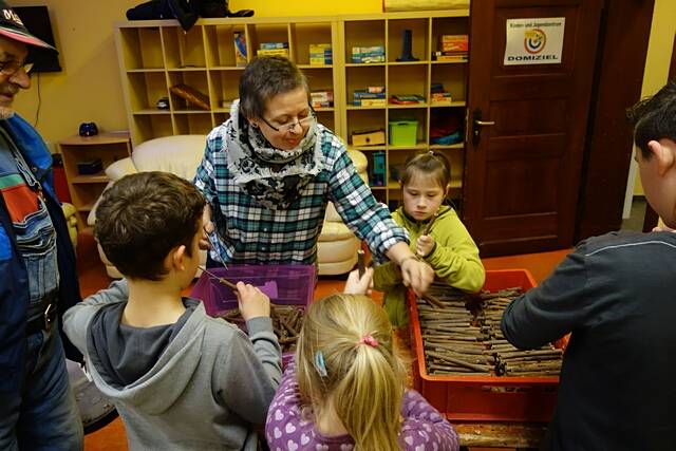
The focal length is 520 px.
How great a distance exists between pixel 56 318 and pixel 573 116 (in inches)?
155

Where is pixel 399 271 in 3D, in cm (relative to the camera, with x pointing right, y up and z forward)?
(22, -16, 181)

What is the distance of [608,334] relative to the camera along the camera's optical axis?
1069mm

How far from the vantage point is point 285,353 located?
4.97 feet

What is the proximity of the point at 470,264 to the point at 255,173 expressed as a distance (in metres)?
0.80

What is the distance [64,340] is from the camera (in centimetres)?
200

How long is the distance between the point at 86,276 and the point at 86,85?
2140 millimetres

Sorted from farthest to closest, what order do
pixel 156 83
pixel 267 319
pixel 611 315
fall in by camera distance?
1. pixel 156 83
2. pixel 267 319
3. pixel 611 315

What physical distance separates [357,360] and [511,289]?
1034 mm

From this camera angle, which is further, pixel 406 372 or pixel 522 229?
pixel 522 229

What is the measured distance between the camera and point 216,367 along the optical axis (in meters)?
1.14

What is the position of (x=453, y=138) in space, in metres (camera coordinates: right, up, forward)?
(1.13, 0.85, 5.05)

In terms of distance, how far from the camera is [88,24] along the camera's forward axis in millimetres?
5129

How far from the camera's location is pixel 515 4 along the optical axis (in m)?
3.81

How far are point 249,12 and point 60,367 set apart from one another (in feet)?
12.7

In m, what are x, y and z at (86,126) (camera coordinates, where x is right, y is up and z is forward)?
(-2.52, 0.99, 5.17)

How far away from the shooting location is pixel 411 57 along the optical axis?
485cm

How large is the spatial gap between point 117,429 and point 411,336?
5.88ft

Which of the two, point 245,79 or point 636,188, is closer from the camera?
point 245,79

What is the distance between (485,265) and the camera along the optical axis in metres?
4.33

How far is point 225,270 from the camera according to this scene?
1845mm

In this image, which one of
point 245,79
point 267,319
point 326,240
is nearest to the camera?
point 267,319

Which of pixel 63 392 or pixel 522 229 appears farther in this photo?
pixel 522 229
